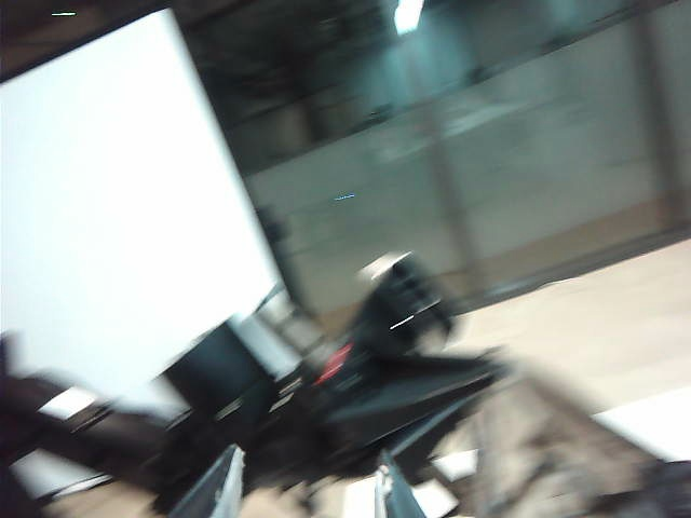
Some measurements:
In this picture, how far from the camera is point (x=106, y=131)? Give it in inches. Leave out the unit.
36.1
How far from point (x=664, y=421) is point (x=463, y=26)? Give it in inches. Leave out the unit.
91.2
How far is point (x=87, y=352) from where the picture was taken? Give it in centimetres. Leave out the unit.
99.9
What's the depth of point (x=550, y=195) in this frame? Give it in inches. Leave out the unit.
103.1
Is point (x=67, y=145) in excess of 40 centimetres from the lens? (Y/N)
Y.
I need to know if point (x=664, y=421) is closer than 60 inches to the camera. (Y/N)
Y.
